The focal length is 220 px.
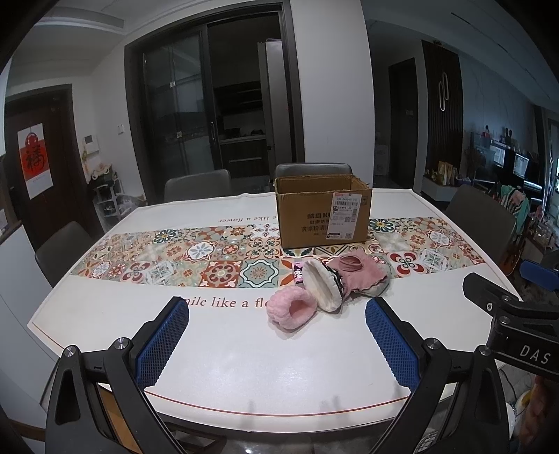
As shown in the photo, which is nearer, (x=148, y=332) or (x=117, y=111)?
(x=148, y=332)

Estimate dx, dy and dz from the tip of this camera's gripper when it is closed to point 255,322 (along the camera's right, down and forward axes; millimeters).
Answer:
(-39, 119, 238)

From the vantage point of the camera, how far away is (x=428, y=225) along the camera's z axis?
1.968ft

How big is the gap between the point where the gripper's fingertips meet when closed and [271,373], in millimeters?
227

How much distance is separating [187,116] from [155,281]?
66.22 inches

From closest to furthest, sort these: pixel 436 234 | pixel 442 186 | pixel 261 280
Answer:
1. pixel 261 280
2. pixel 436 234
3. pixel 442 186

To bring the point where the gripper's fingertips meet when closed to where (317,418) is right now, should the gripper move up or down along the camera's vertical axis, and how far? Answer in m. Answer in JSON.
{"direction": "down", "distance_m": 0.208}

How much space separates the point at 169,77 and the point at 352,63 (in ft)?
5.097

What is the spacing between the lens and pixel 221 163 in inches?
70.08

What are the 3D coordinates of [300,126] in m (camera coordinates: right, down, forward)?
(0.187, -0.860, 1.503)

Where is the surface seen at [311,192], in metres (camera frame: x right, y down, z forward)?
(0.079, -0.101, 0.476)

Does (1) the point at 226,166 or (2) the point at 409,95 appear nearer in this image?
(2) the point at 409,95

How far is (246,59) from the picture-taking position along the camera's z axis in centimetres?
268.4

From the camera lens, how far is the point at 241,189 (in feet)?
10.446

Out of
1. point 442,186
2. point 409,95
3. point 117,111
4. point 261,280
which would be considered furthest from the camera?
point 409,95

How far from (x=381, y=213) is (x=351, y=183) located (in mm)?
193

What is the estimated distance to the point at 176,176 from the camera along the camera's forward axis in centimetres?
187.7

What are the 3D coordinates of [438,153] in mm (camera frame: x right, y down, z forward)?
(2139, -1114, 2091)

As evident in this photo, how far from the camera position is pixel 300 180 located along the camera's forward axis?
1.981 ft

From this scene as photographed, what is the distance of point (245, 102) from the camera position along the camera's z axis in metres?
3.191

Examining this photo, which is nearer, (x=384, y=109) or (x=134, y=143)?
(x=134, y=143)

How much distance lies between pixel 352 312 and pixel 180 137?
1963 millimetres

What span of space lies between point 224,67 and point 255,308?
13.055ft

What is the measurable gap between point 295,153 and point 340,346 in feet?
5.183

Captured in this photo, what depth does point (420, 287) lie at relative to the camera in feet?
1.265

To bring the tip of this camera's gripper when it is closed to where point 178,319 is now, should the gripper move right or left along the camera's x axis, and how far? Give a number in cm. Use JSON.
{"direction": "left", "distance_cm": 5.0}

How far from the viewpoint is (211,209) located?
33.38 inches
